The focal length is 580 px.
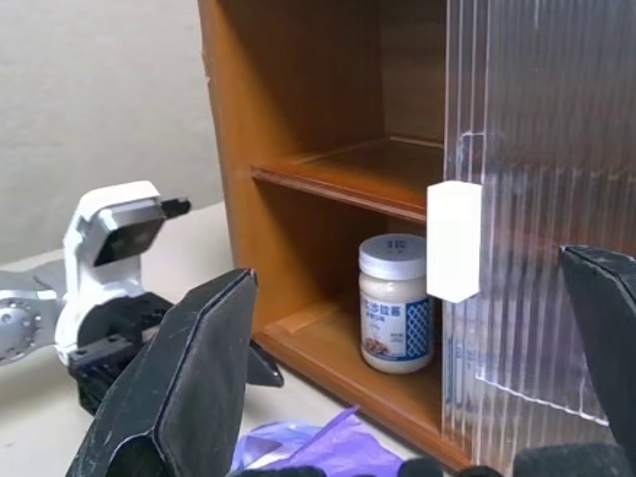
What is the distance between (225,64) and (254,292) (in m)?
0.33

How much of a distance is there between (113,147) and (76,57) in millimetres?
131

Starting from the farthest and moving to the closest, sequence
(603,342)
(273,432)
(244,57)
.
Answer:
(244,57) > (273,432) > (603,342)

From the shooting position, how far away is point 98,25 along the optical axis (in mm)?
786

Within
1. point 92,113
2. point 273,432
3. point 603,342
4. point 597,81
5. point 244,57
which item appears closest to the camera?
point 603,342

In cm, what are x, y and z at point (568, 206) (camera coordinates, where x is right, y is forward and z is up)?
(10.6, 23.7, 1.3)

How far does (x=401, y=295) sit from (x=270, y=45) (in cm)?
20.8

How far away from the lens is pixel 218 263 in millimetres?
583

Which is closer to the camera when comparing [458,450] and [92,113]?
[458,450]

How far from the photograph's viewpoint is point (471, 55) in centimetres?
24.7

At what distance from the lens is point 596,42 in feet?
0.69

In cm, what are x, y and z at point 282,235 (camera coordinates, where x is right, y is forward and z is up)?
(-2.8, 46.6, 0.2)

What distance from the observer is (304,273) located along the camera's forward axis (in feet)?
1.59

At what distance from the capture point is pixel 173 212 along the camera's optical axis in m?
0.36

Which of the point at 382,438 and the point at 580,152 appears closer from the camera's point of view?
the point at 580,152

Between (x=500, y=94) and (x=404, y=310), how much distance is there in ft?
0.58

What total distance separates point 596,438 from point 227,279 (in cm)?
22.5

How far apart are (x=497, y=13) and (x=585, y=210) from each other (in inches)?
3.53

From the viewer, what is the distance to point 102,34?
0.79 meters

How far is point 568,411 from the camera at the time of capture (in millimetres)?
263

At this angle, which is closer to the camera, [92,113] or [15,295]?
[15,295]

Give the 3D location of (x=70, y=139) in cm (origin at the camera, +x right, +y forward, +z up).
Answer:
(-34.6, 80.5, 13.8)

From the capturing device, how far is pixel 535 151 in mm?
241
